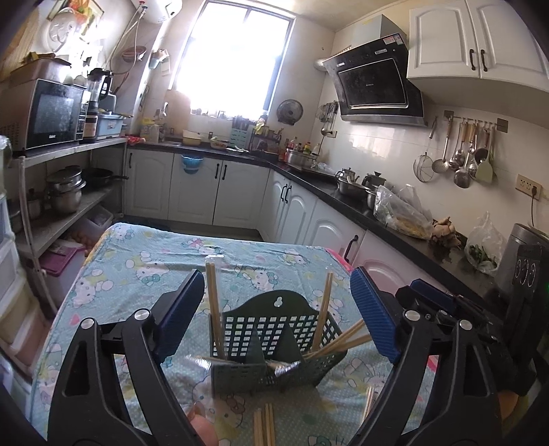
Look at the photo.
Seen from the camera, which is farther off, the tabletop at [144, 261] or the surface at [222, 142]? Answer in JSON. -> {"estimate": "surface at [222, 142]"}
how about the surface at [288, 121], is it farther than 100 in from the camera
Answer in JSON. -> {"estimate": false}
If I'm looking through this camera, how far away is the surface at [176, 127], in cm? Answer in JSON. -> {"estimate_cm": 184.4}
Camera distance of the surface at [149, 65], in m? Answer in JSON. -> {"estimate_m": 1.362}
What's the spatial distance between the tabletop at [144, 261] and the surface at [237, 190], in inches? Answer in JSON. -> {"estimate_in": 54.2}
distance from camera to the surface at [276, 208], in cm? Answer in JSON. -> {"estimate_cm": 160.9}
